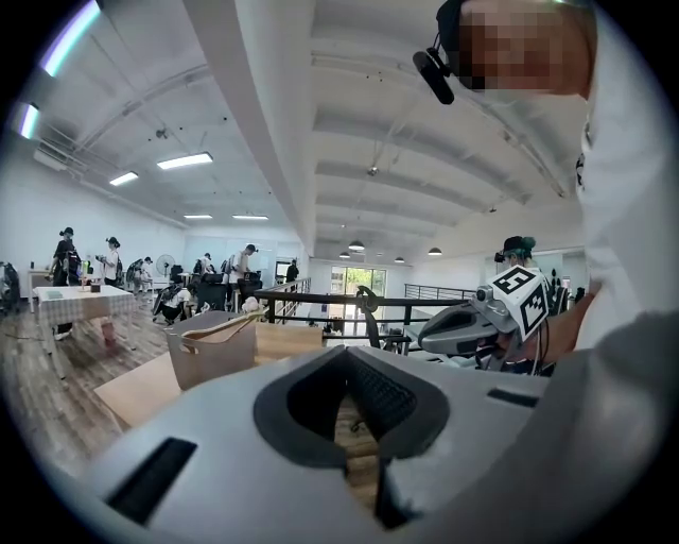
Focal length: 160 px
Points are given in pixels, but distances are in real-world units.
- dist the spot at pixel <440, 227> to the spot at pixel <191, 261>?
- Roughly 9.69 metres.
- How far into the scene is the spot at pixel <204, 324>, counting from the camera?
- The depth is 0.58 metres.
- In three-dimensional space, how far apart are the spot at pixel <358, 268> and the spot at pixel <270, 185>?
- My estimate is 4.50 metres.
- I want to know how far the spot at pixel <349, 283> is from the spot at pixel <204, 324>.
- Roughly 5.16 metres.
- The spot at pixel <358, 268> — depth?
- Maybe 5.75 metres.
- Ranking the spot at pixel <349, 283> and the spot at pixel <270, 185> by distance from the camera, which comes out farther?
- The spot at pixel <349, 283> is deeper.
